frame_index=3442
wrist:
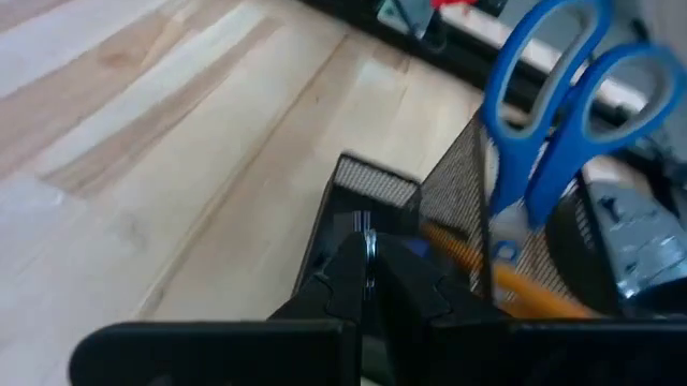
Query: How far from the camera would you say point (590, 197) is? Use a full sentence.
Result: From the lens, point (590, 197) is about 5.7 inches away.
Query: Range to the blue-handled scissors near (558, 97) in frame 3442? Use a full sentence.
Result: The camera sees the blue-handled scissors near (558, 97) in frame 3442 at a depth of 5.9 inches.
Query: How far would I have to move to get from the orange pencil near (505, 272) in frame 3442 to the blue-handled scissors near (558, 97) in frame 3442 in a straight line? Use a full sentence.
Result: The distance separating the orange pencil near (505, 272) in frame 3442 and the blue-handled scissors near (558, 97) in frame 3442 is roughly 3.1 inches.
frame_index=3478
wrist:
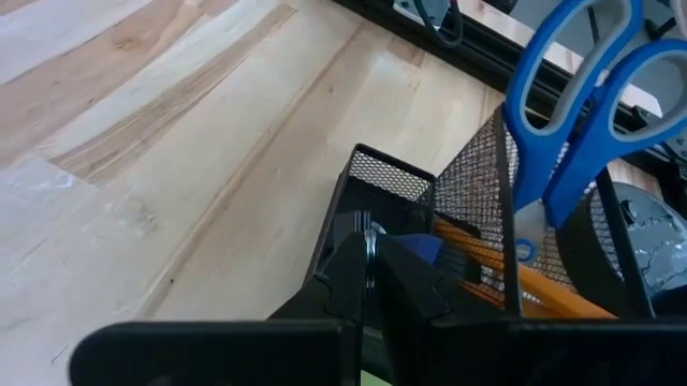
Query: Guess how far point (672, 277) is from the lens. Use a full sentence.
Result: From the look of it, point (672, 277) is 9.5 inches from the camera.
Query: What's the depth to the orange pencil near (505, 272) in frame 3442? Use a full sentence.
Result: The camera sees the orange pencil near (505, 272) in frame 3442 at a depth of 5.3 inches.
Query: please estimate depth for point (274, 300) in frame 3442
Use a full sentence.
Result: The range from the camera to point (274, 300) in frame 3442 is 7.2 inches.
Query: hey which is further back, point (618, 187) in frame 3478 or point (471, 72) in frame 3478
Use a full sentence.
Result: As for point (618, 187) in frame 3478 and point (471, 72) in frame 3478, the farther away is point (471, 72) in frame 3478.
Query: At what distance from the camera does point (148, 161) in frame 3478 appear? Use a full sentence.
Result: Point (148, 161) in frame 3478 has a depth from the camera of 7.8 inches.
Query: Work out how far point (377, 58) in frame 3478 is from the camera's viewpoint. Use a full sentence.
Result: In camera coordinates, point (377, 58) in frame 3478 has a depth of 12.6 inches.
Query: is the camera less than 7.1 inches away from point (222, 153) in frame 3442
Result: No
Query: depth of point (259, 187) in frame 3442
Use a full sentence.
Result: Point (259, 187) in frame 3442 has a depth from the camera of 8.7 inches.
